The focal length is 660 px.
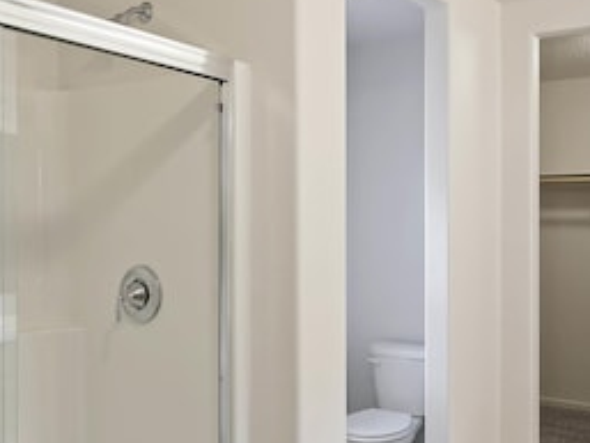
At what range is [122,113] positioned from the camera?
2.13 meters

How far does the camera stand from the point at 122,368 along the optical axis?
2.19 m

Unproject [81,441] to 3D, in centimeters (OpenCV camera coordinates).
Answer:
(-68, 72, 230)

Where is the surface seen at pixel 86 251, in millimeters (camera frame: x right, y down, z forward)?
(-663, 93, 2260)

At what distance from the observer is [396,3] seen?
2.98 metres

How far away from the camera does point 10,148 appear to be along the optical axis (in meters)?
2.18

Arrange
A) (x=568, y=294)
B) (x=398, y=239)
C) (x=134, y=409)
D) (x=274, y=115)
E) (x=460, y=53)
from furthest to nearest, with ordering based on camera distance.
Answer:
1. (x=568, y=294)
2. (x=398, y=239)
3. (x=460, y=53)
4. (x=134, y=409)
5. (x=274, y=115)

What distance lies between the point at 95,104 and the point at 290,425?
1.19 meters

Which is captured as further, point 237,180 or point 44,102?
point 44,102

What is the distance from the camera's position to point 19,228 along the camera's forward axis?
2.23 metres

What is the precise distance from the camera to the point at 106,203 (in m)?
2.19

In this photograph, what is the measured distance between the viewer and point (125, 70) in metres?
2.04

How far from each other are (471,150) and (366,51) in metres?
1.21

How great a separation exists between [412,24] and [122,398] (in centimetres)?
222

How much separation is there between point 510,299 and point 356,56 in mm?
1631

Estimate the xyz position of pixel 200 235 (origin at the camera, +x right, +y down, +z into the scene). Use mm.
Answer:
(-255, 36, 1928)

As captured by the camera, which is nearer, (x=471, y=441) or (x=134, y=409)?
(x=134, y=409)

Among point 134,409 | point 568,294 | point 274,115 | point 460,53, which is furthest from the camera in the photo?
point 568,294

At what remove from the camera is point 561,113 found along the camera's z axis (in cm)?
439

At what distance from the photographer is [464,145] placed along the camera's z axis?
2637mm

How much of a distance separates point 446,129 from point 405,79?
3.54ft

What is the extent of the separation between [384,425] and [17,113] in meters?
1.97

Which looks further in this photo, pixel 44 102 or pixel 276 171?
pixel 44 102
